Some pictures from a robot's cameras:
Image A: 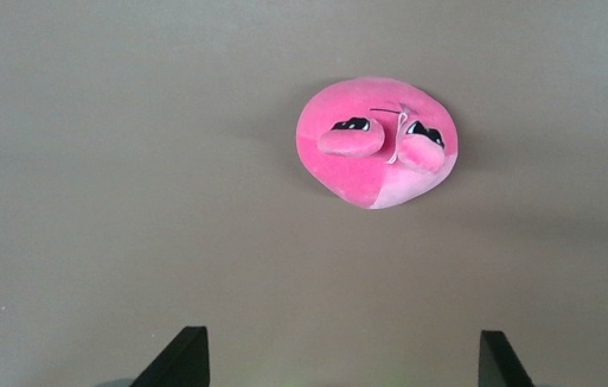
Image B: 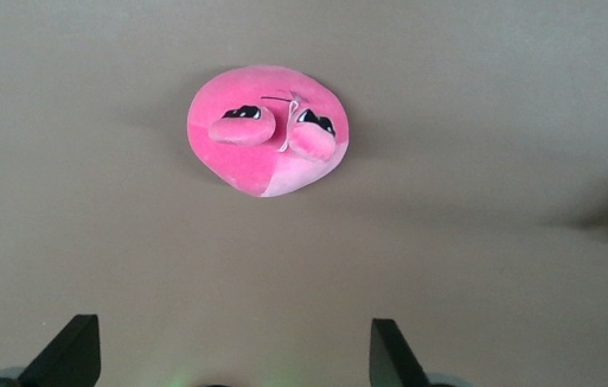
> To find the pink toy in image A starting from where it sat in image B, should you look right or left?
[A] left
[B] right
B
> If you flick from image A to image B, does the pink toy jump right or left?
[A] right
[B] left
B
